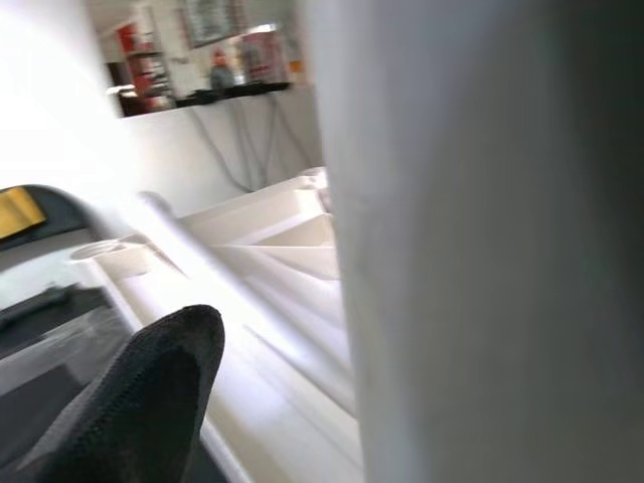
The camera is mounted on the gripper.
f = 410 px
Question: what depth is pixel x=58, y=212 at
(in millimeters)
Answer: 822 millimeters.

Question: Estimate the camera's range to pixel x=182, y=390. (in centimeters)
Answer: 7.6 centimeters.

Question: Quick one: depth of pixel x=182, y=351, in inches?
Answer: 3.0 inches.

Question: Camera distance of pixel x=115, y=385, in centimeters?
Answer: 6.5 centimeters.

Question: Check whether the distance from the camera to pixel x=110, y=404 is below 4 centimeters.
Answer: Nope.

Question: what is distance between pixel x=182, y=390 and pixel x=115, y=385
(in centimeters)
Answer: 1.4 centimeters.

